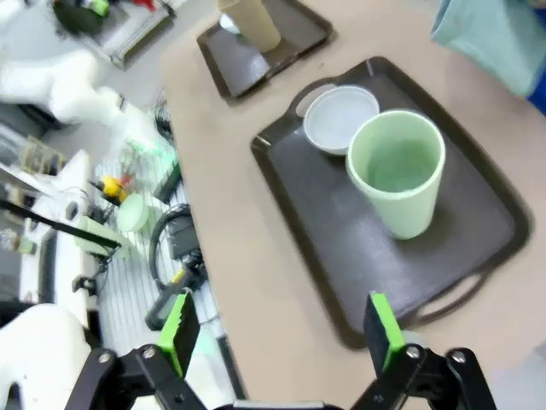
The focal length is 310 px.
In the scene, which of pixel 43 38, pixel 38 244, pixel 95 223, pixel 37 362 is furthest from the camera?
pixel 43 38

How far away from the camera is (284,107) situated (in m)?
0.563

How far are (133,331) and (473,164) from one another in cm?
83.8

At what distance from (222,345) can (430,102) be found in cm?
58.7

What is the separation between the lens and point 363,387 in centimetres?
33.7

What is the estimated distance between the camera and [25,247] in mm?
1005

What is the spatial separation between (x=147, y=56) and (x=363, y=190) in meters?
3.713

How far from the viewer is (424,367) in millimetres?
86

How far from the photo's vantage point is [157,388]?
0.248 ft

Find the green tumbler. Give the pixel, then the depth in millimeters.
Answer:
[397,171], 336 millimeters

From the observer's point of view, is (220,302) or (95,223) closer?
(220,302)

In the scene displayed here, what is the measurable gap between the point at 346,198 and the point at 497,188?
216 millimetres

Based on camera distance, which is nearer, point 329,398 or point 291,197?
point 329,398

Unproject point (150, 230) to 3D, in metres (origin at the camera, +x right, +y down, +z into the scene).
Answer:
(-0.356, 0.052, 0.825)

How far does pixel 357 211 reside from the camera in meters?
0.421

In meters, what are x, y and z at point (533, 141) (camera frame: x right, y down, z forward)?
(0.375, -0.102, 0.331)

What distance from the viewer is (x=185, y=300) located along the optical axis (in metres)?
0.127

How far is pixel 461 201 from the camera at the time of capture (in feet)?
1.174
